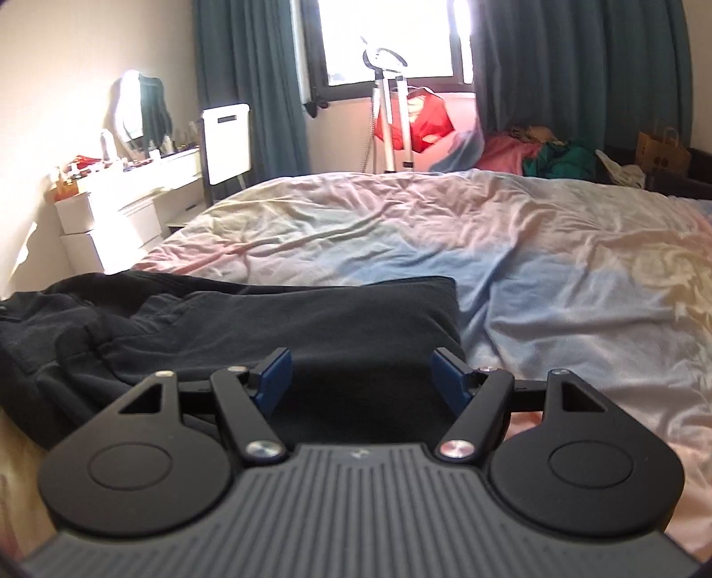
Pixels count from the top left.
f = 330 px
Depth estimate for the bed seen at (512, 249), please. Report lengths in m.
0.434
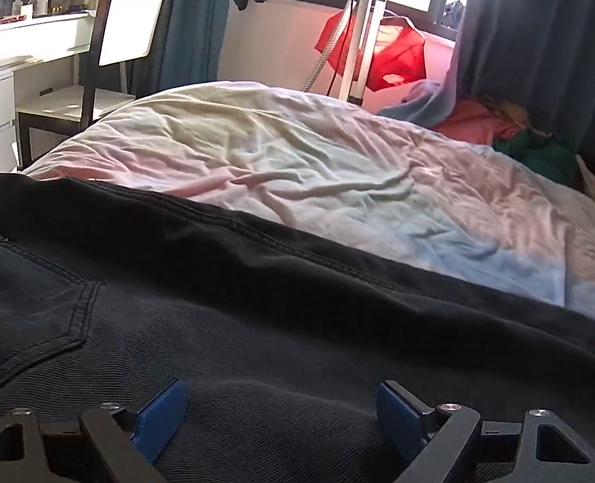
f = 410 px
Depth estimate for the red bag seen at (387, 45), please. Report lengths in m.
1.361
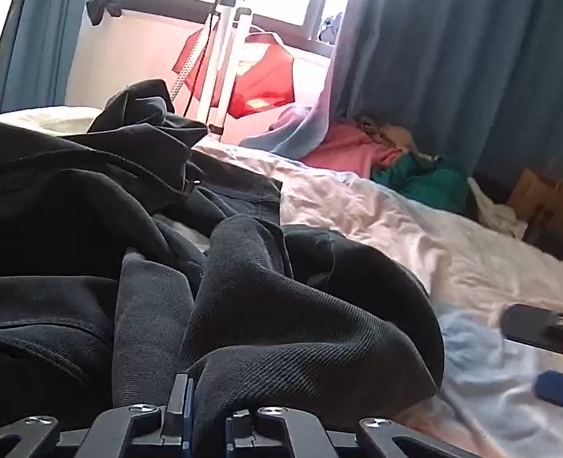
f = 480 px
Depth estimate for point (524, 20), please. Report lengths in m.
1.680
